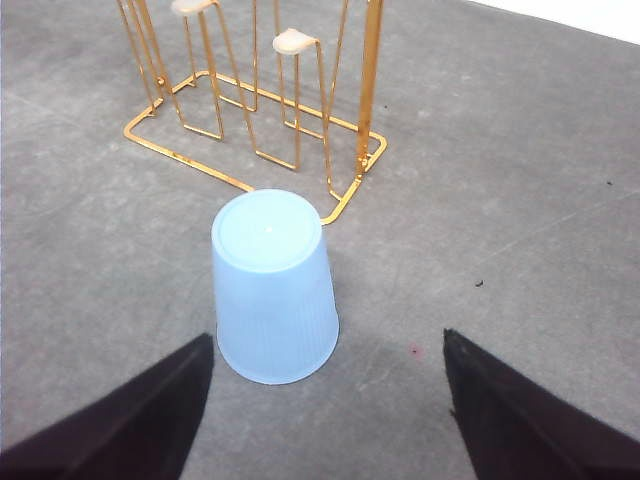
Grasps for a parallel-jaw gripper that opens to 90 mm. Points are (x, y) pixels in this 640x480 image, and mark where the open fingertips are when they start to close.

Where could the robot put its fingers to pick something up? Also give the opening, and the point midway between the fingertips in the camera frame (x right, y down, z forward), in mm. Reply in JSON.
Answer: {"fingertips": [[194, 284], [345, 268]], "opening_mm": 84, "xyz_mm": [-32, 21, 252]}

